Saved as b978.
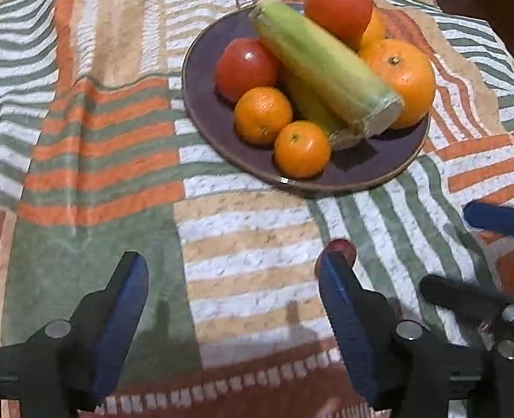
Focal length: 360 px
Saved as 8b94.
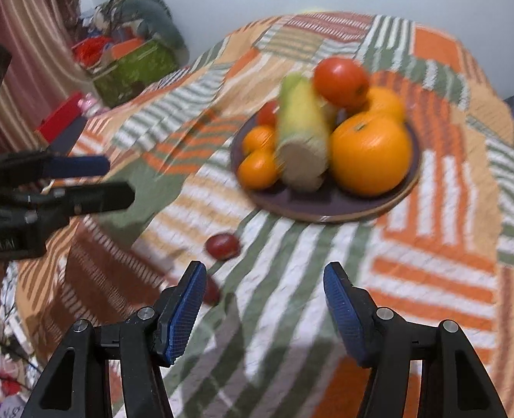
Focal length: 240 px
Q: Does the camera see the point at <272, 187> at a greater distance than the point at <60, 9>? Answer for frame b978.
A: no
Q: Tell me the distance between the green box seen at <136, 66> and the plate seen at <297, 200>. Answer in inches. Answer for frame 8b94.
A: 57.7
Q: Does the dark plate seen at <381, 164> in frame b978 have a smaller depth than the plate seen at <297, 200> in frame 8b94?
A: no
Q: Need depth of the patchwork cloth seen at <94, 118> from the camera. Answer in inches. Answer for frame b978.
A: 9.3
